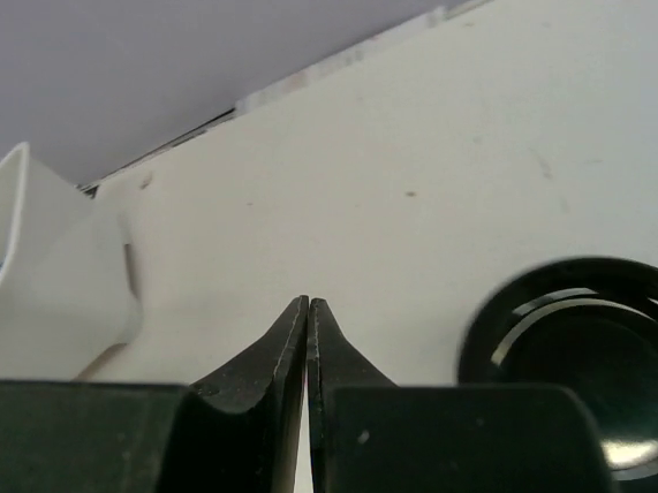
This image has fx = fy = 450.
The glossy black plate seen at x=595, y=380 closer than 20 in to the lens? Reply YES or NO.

YES.

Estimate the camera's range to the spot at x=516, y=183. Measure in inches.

Around 14 in.

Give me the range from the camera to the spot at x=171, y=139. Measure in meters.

Around 0.77 m.

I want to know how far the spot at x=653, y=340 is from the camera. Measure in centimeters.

Depth: 25 cm.

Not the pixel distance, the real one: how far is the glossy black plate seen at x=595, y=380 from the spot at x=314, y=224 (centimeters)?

It comes to 28 cm.

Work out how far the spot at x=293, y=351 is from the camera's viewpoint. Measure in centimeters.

It's about 10 cm away.

